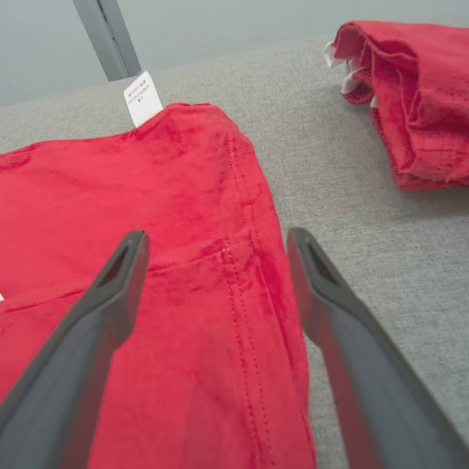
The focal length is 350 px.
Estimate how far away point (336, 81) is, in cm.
27.5
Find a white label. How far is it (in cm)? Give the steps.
Pixel: (142, 99)
Opposite edges: (134, 80), (149, 118)
Apparent size = sqrt((149 - 134)**2 + (118 - 80)**2) = 41 px
Physical size ~ 3.1 cm
Depth = focal length * physical size / apparent size = 350 * 3.1 / 41 = 26.5 cm
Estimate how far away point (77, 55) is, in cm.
67.3
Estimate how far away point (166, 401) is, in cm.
13.8
